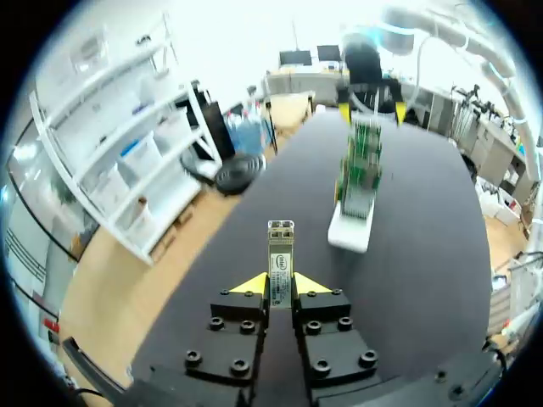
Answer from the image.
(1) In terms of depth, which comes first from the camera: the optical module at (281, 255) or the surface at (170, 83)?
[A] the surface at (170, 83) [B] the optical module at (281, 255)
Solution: [B]
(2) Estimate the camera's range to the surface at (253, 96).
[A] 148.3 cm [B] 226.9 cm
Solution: [B]
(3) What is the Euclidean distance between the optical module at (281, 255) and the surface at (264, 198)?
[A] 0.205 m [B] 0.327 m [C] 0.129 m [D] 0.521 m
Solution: [B]
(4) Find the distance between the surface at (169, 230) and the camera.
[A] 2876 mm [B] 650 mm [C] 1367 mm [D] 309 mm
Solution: [C]
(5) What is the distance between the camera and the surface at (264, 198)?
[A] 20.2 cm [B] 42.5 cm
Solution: [B]
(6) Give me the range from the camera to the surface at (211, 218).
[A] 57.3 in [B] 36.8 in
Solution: [A]
